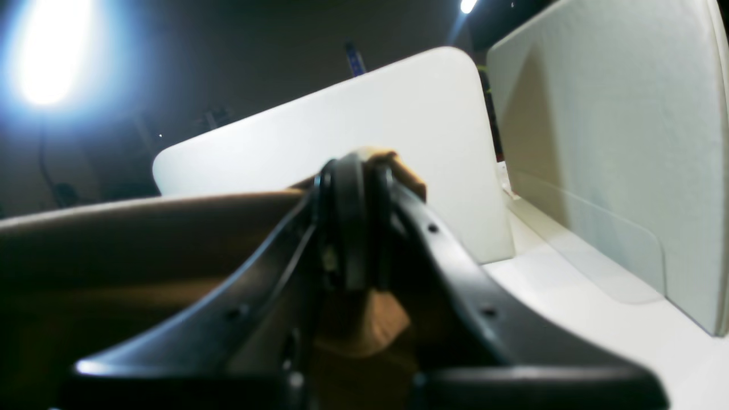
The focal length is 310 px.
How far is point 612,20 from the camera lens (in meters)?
0.426

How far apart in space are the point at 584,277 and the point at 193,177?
0.838 m

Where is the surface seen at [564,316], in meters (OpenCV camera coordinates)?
(0.312, 0.175, 0.486)

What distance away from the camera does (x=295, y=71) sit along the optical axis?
6.810ft

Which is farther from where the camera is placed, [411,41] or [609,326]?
[411,41]

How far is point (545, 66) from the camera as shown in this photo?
62.9 centimetres

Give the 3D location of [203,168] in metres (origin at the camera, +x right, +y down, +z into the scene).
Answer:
(-0.371, -0.084, 0.714)

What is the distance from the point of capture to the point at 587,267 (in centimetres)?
58.5

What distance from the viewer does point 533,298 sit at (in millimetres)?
553

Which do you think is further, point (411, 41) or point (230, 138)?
point (411, 41)

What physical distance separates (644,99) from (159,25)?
2524 millimetres

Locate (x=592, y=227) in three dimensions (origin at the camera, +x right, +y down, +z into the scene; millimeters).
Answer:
(449, 44, 615)

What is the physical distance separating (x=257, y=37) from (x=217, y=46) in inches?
10.43

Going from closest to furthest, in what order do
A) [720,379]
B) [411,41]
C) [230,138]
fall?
[720,379]
[230,138]
[411,41]

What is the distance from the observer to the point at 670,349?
38.2 cm

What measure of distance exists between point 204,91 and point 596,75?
222.1cm

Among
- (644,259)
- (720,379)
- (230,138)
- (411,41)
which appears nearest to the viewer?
(720,379)

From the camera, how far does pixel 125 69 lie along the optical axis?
2.020 m

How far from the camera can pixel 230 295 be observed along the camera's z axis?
6.4 centimetres

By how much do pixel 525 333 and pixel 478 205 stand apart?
63.4cm

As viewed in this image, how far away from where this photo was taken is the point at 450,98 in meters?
0.584

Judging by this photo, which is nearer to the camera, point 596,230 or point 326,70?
point 596,230

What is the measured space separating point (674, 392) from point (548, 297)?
0.702 ft
